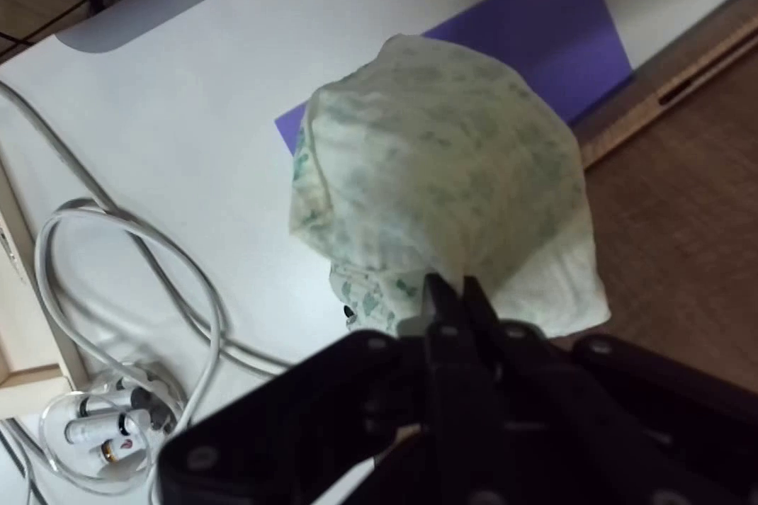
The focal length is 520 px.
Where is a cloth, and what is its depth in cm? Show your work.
Location: (440, 173)
Edge pixels: (292, 183), (583, 187)
Apparent span = √((583 − 292)² + (187 − 183)²) = 291 px
Actual span ≈ 9.7 cm
Depth = focal length × actual span ÷ apparent span = 520 × 9.7 ÷ 291 = 17.3 cm
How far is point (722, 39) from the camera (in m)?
0.323
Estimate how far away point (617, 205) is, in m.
0.327
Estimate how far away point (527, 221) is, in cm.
17.2
